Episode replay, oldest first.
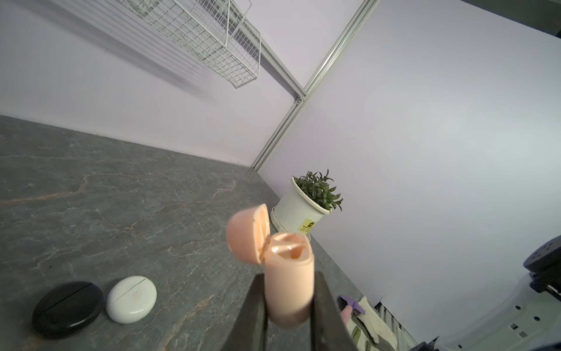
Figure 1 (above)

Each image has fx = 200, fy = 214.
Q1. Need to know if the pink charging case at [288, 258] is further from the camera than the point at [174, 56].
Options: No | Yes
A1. No

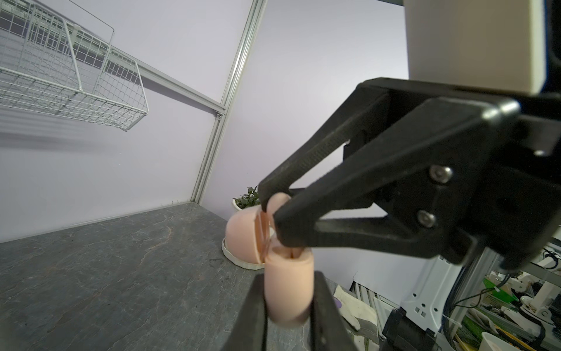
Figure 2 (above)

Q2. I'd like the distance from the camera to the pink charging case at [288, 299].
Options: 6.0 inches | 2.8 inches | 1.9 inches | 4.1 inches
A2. 2.8 inches

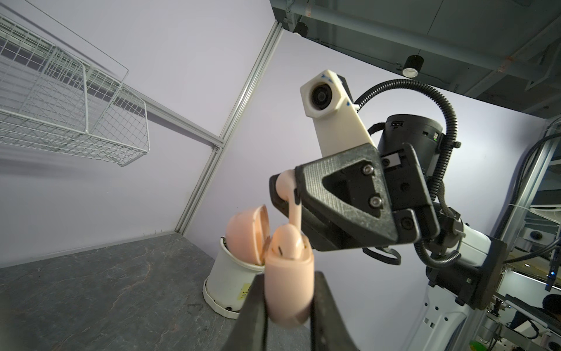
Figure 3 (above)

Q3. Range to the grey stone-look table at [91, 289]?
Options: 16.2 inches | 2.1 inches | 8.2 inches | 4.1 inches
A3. 16.2 inches

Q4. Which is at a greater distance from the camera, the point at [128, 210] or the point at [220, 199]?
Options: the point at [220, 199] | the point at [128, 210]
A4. the point at [220, 199]

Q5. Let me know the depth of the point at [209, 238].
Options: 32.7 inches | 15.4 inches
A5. 32.7 inches

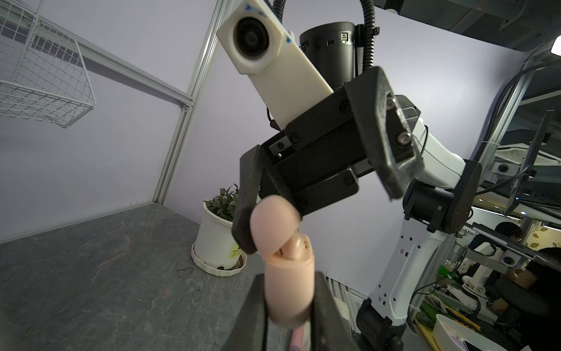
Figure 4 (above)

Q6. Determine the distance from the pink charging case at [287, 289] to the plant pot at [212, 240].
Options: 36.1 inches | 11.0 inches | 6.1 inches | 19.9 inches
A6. 19.9 inches

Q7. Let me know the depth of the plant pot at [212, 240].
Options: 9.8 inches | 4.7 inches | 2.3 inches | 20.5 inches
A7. 20.5 inches

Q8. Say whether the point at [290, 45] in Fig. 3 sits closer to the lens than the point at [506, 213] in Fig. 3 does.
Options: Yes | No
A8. No

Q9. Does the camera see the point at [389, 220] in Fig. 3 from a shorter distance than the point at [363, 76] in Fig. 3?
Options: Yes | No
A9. Yes

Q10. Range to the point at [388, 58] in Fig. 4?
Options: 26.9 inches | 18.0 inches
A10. 26.9 inches

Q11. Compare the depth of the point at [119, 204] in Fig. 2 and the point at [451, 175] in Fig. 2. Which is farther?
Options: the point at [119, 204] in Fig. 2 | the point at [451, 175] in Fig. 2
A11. the point at [119, 204] in Fig. 2

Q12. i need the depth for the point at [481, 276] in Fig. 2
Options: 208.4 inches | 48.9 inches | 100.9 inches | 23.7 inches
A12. 23.7 inches

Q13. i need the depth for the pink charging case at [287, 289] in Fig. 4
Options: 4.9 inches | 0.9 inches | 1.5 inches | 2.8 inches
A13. 2.8 inches

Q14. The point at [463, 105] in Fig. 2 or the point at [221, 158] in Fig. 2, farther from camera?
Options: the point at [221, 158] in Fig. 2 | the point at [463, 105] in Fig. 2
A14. the point at [221, 158] in Fig. 2

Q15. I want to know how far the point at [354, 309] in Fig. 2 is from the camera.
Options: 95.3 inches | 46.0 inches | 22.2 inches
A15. 22.2 inches

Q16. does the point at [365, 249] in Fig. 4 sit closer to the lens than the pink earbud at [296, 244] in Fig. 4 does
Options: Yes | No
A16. No

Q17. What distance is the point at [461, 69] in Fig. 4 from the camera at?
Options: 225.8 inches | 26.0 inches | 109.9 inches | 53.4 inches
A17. 26.0 inches

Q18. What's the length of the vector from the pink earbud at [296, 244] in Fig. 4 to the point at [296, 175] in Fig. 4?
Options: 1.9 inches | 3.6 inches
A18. 3.6 inches

